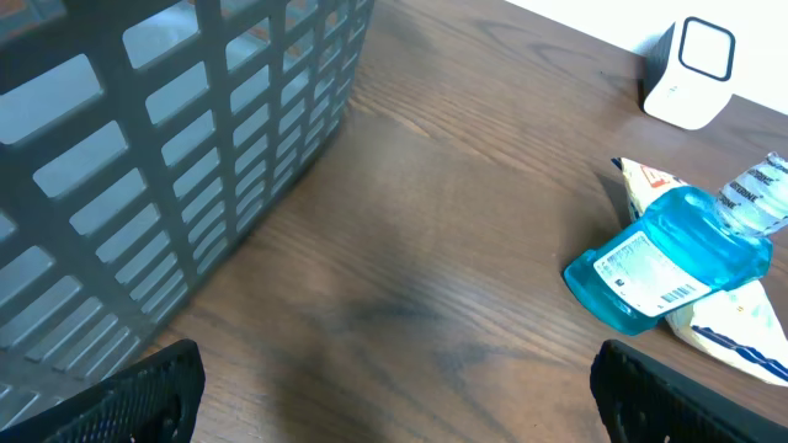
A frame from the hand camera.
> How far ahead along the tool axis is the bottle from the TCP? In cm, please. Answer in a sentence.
For the fingertips to be even with the bottle, the arm must advance 15.2 cm.
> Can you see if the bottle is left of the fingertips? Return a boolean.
false
